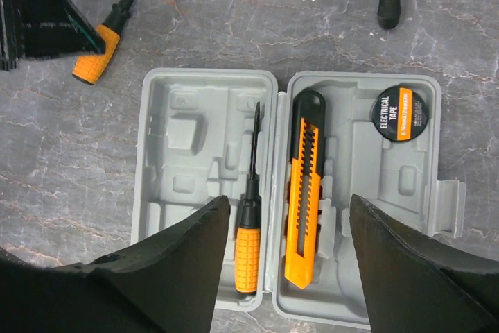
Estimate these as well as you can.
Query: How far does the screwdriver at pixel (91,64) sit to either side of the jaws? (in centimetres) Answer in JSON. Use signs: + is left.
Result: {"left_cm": 18.3}
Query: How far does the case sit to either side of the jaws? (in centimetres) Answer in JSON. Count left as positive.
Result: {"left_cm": 8.5}
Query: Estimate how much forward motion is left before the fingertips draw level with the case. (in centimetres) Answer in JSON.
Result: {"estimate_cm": 13.6}
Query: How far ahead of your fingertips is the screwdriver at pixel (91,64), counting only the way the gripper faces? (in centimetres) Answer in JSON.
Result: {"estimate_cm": 16.5}
